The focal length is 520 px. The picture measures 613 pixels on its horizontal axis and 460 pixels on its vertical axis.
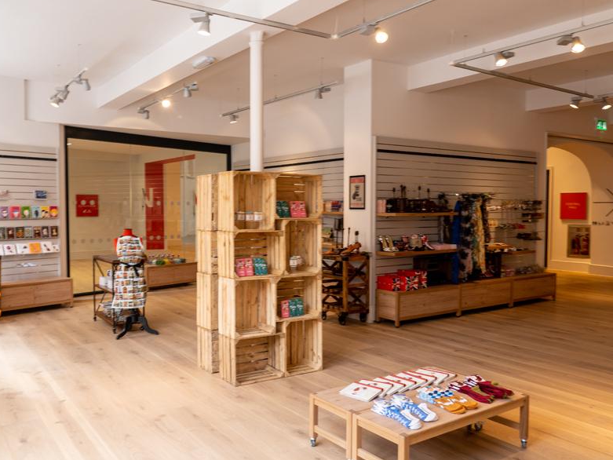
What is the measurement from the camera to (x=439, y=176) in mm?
8536

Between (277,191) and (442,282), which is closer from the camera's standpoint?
(277,191)

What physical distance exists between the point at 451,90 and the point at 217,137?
4922 millimetres

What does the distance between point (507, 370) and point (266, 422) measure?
2.79m

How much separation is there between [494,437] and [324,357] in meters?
2.37

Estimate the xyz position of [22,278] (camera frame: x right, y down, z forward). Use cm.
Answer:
(-470, 80, 853)

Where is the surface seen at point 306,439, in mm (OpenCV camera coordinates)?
(0, 1528, 3803)

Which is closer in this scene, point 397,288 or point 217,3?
point 217,3

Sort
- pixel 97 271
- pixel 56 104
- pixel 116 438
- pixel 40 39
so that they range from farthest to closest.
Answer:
pixel 97 271 > pixel 56 104 > pixel 40 39 > pixel 116 438

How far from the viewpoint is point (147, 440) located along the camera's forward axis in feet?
12.3

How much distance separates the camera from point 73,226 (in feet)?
31.3

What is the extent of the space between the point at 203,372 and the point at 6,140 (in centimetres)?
563

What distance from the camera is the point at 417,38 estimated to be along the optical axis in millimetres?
6836

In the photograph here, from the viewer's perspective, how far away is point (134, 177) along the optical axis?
34.1 ft

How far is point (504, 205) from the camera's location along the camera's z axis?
31.1ft

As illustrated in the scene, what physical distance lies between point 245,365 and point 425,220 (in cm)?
433

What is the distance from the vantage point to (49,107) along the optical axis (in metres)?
8.76

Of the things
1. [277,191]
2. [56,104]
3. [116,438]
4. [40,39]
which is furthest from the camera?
[56,104]

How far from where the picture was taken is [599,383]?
16.8 ft

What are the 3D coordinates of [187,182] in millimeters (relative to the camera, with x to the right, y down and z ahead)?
(-2605, -1035, 11384)

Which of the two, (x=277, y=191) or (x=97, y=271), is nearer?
(x=277, y=191)

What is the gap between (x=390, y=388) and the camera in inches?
143

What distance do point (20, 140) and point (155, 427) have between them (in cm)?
646
